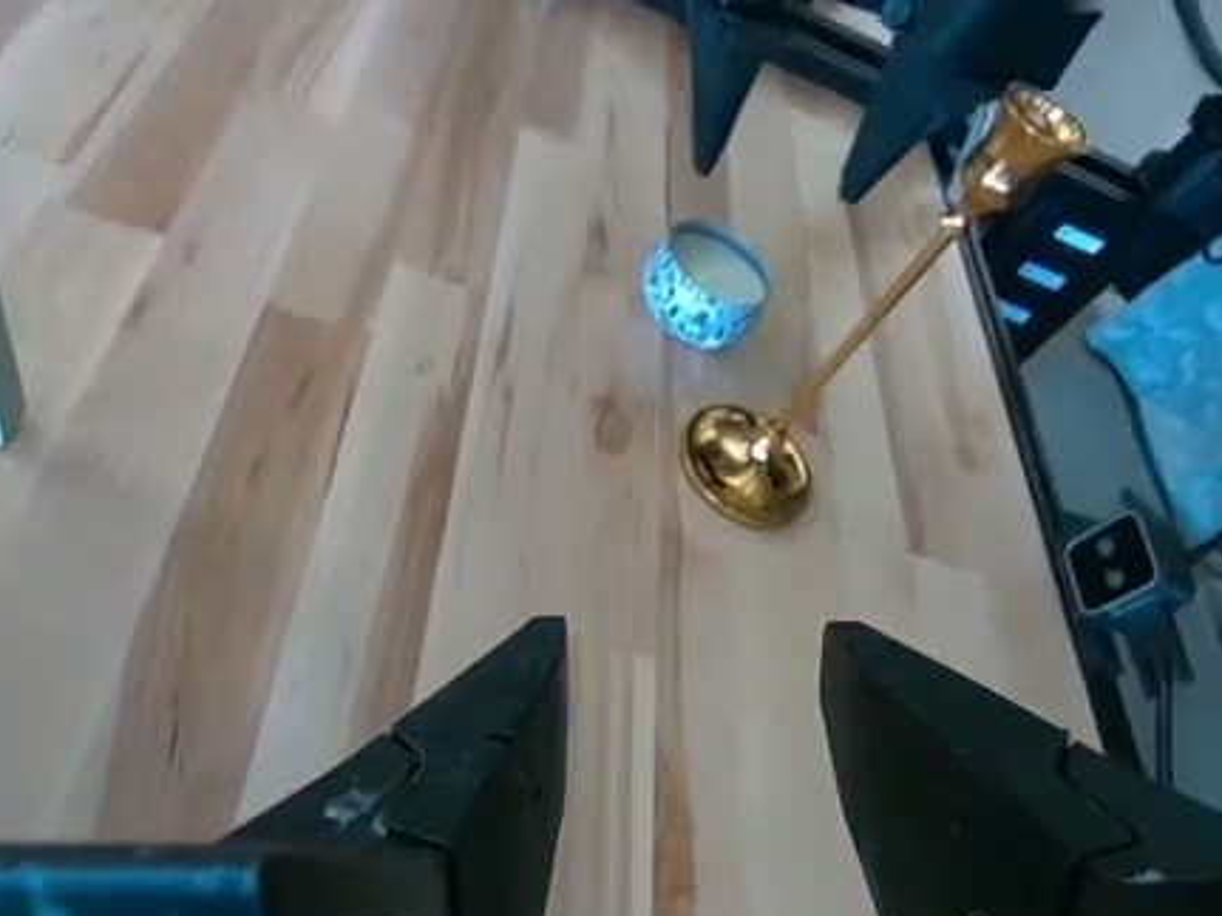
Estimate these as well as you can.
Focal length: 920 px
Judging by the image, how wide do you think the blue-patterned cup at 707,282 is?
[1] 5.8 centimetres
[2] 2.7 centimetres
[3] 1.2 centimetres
1
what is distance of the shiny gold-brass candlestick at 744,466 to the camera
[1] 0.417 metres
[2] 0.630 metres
1
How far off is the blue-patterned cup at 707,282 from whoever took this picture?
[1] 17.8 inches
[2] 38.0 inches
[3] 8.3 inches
1
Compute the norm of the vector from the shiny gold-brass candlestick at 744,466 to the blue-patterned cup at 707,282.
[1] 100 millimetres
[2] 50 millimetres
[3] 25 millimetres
1
